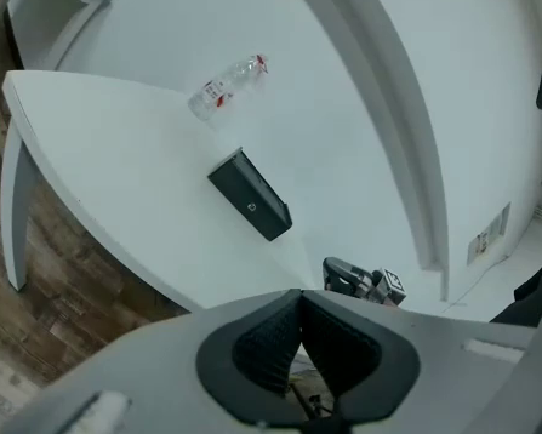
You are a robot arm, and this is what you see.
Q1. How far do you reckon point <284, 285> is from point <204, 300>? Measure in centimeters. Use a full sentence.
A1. Point <284, 285> and point <204, 300> sit about 24.3 cm from each other.

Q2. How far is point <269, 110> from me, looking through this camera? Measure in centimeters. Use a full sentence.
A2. In this image, the depth of point <269, 110> is roughly 59.2 cm.

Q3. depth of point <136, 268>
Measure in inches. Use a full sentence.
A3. Along the camera's viewing axis, point <136, 268> is 7.0 in out.

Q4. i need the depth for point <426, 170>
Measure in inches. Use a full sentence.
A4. Point <426, 170> sits 26.2 in from the camera.

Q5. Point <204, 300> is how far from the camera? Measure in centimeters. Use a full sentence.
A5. Point <204, 300> lies at roughly 21.8 cm from the camera.

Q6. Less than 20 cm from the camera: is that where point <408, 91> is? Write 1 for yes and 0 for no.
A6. 0

